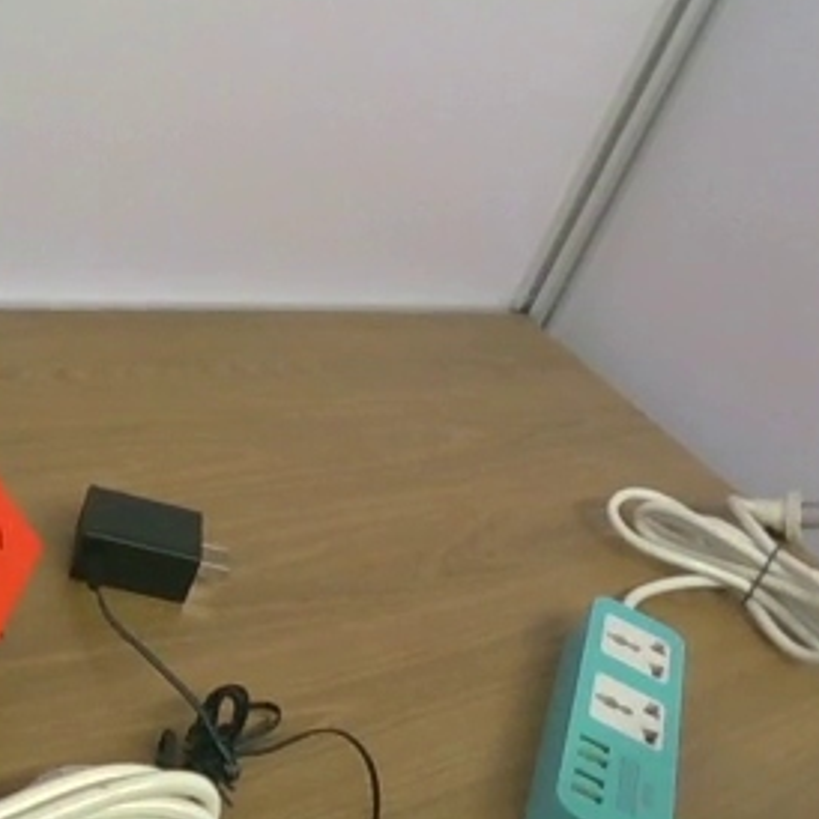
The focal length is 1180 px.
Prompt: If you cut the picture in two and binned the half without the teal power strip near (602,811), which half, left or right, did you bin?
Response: Left.

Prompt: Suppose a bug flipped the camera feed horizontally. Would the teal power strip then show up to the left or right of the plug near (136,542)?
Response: Left.

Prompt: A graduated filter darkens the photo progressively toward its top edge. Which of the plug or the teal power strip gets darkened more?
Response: The plug.

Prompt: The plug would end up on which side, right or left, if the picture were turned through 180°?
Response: Right.

